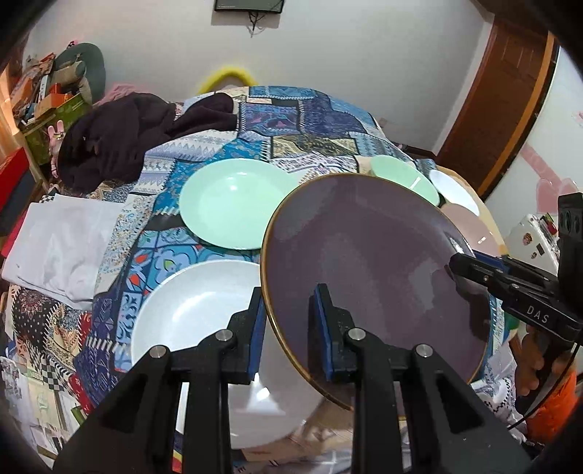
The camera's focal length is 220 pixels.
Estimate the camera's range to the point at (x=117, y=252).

around 27.1 centimetres

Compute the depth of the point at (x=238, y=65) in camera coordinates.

around 102.6 centimetres

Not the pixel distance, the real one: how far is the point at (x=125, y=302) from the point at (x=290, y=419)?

around 20.4 centimetres

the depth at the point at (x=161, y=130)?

around 50.6 centimetres

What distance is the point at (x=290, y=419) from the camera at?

around 14.6 centimetres

